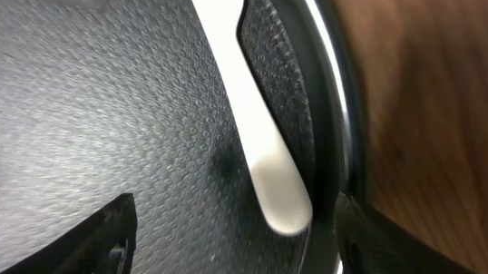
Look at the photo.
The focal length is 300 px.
Gripper-to-utensil at (246, 102) alignment offset, please.
Right by 0.5 cm, up by 1.8 cm
What advance is still needed to bring the fingertips level with the utensil at (246, 102)?
a. 2.9 cm
b. 9.4 cm
c. 16.9 cm
d. 5.2 cm
d
